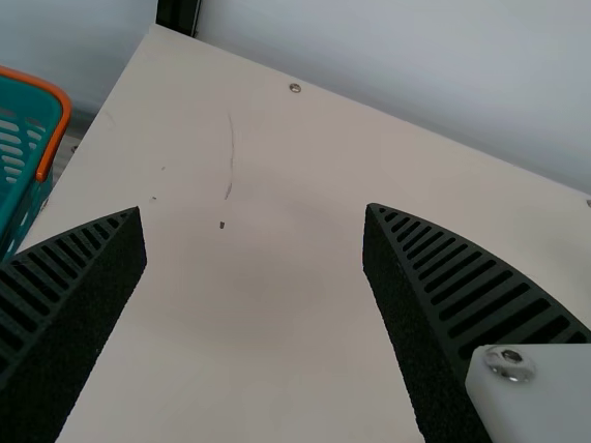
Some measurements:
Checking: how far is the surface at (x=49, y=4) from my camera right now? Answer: 45.3 cm
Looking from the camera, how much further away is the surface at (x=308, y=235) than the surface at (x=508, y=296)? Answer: 27.3 cm
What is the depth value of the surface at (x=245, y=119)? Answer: 40.2 cm
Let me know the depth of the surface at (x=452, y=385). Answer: 7.5 cm
